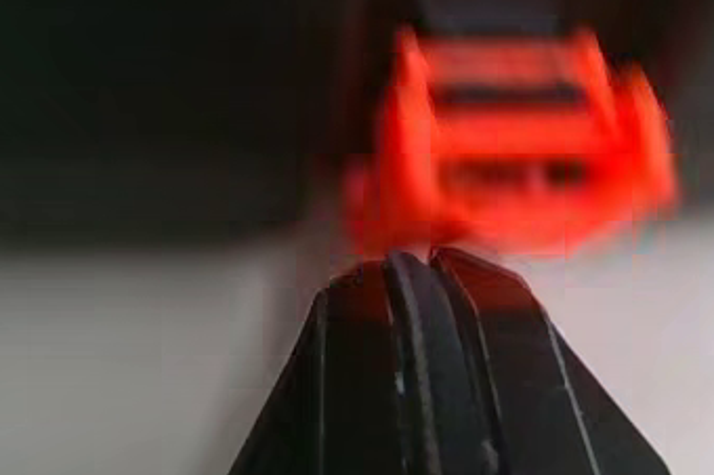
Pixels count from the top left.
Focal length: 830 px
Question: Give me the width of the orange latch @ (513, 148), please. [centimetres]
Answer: 3.0 centimetres

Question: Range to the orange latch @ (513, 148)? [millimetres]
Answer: 81 millimetres

